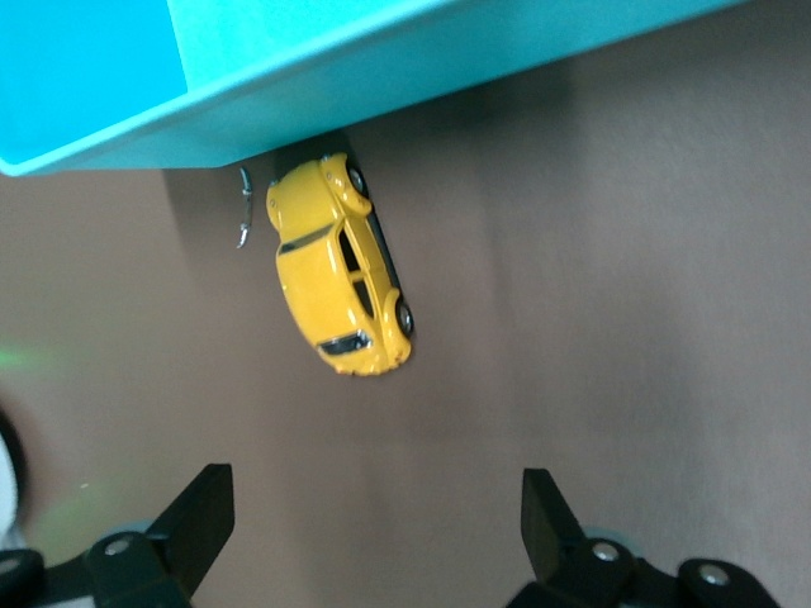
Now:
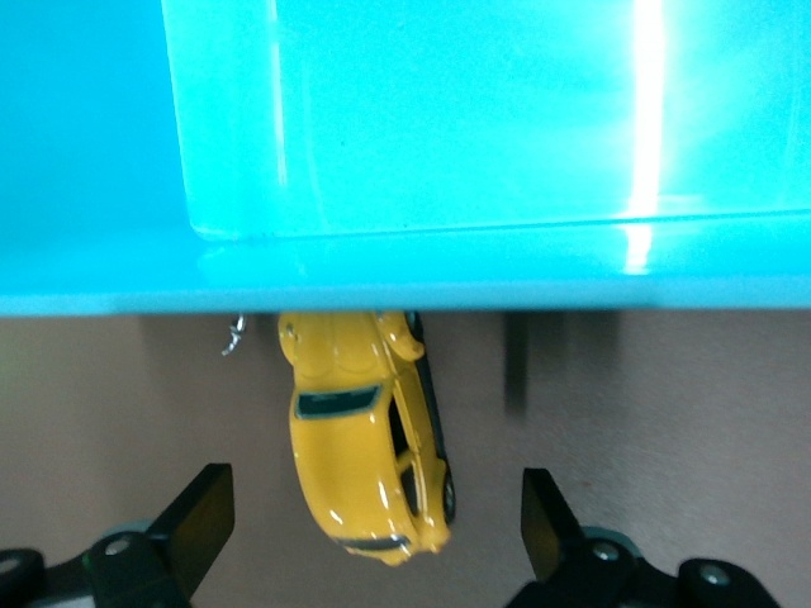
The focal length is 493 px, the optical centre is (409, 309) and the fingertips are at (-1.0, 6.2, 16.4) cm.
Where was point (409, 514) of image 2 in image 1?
[365, 312]
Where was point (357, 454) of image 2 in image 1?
[321, 269]
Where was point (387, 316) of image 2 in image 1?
[335, 177]
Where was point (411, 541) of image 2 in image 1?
[373, 340]
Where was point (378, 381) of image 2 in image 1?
[331, 221]
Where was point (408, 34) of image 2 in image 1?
out of view
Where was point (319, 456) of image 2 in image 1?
[297, 276]
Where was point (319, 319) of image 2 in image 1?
[291, 187]
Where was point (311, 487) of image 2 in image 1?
[293, 303]
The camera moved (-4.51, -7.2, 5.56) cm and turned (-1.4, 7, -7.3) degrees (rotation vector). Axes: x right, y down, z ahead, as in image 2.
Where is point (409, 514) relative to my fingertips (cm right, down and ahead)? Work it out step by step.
Match in image 1: (365, 312)
Lens distortion: small
Corrected for the turn = (365, 312) rotated by (1.4, -7, 7.3) degrees = (304, 290)
Parallax in y = 290 − 514 = -224 px
Pixels from centre = 290 − 309 = -19 px
Depth = (focal length × move down − pixels from centre × move ahead) / parallax = (493 × (-7.2) − (-19) × 5.56) / (-224) = (-3549.6 − (-105.64)) / (-224) = -3443.96 / (-224) = 15.4 cm
Right of the camera = (x − centre x) × depth / focal length = (409 − 409) × 15.4 / 493 = 0.0 cm
Down from the camera = (y − centre y) × depth / focal length = (514 − 309) × 15.4 / 493 = 6.4 cm
Offset = (right, down, depth) − fingertips = (0.0, 6.4, 15.4) − (-1.0, 6.2, 16.4) = (1.0, 0.2, -1.0) cm
Between the fingers? yes
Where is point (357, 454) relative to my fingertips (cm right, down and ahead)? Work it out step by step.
Match in image 1: (321, 269)
Lens distortion: small
Corrected for the turn = (321, 269) rotated by (1.4, -7, 7.3) degrees = (264, 240)
Parallax in y = 240 − 454 = -214 px
Pixels from centre = 240 − 309 = -69 px
Depth = (focal length × move down − pixels from centre × move ahead) / parallax = (493 × (-7.2) − (-69) × 5.56) / (-214) = (-3549.6 − (-383.64)) / (-214) = -3165.96 / (-214) = 14.8 cm
Right of the camera = (x − centre x) × depth / focal length = (357 − 409) × 14.8 / 493 = -1.6 cm
Down from the camera = (y − centre y) × depth / focal length = (454 − 309) × 14.8 / 493 = 4.4 cm
Offset = (right, down, depth) − fingertips = (-1.6, 4.4, 14.8) − (-1.0, 6.2, 16.4) = (-0.6, -1.8, -1.6) cm
Between the fingers? no
